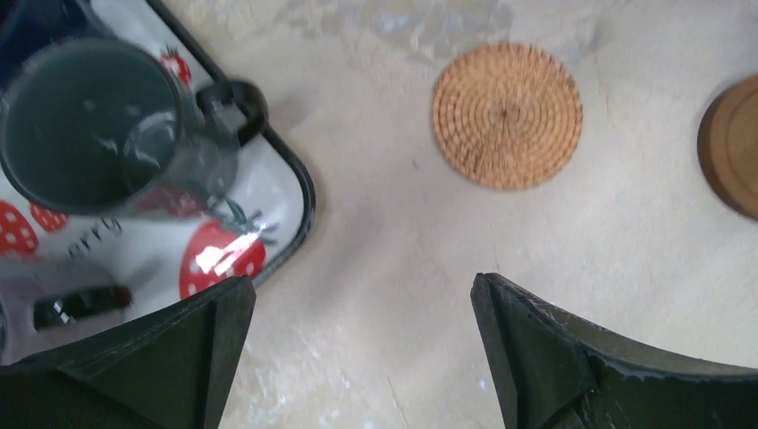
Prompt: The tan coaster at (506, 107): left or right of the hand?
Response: Right

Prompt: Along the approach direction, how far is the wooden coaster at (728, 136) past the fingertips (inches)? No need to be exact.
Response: Roughly 5 inches

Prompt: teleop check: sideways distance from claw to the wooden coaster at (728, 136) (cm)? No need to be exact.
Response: 25 centimetres to the right

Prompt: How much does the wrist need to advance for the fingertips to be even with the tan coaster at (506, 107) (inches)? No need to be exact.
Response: Roughly 6 inches

